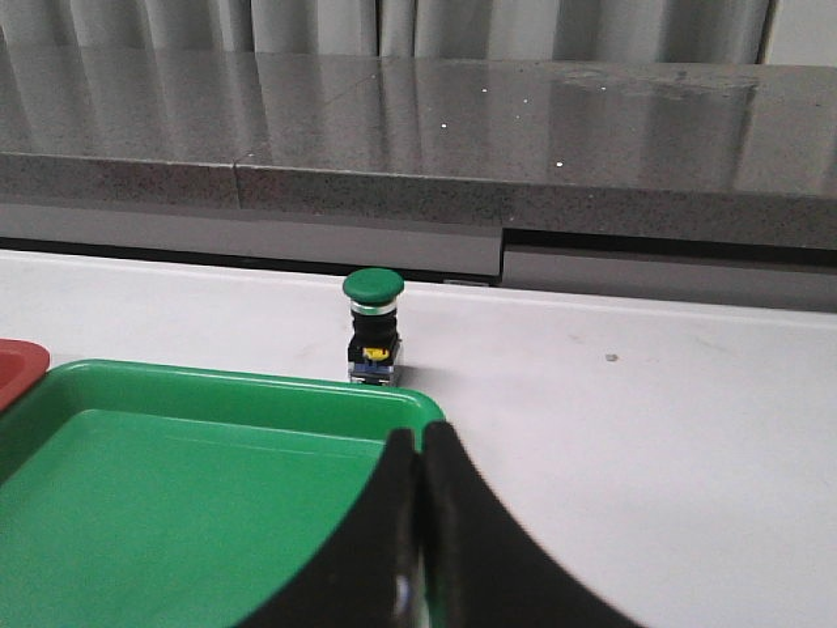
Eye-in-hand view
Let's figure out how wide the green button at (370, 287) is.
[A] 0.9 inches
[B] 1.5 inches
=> B
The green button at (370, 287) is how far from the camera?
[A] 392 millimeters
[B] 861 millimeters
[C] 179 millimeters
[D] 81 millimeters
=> A
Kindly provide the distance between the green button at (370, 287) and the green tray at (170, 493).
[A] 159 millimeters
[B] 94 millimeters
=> A
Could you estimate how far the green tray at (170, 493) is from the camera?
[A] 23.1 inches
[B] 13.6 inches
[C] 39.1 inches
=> B
